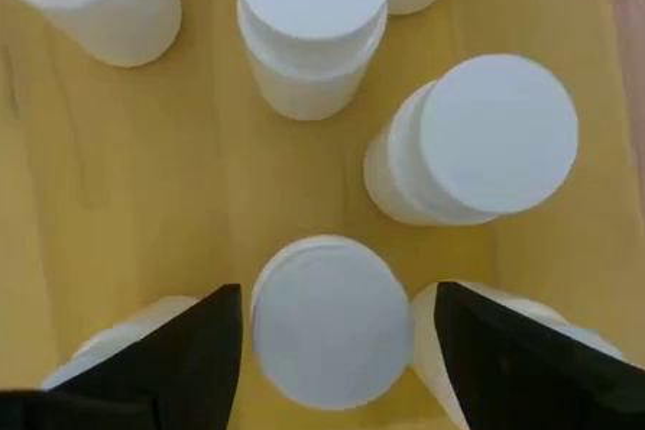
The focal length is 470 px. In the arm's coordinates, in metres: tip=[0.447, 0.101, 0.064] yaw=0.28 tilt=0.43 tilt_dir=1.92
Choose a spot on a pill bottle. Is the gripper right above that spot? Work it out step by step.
Pill bottle: pixel (329, 319)
Where the gripper would land: (344, 305)
Gap right in the picture ~ -0.004 m
Gap up in the picture ~ -0.002 m
Picture right, in the arm's axes = (cos(yaw), sin(yaw)) = (cos(0.28), sin(0.28)) = (0.961, 0.276)
Picture up, in the arm's axes = (-sin(yaw), cos(yaw)) = (-0.276, 0.961)
Move = gap right * picture right + gap up * picture up = -0.004 * (0.961, 0.276) + (-0.002) * (-0.276, 0.961) = (-0.003, -0.003) m
New position = tip + move = (0.447, 0.101) + (-0.003, -0.003) = (0.444, 0.098) m
Length of the move = sqrt((-0.003)**2 + (-0.003)**2) = 0.004 m
Lined up (within 0.02 m)? 0.004 < 0.02, so yes
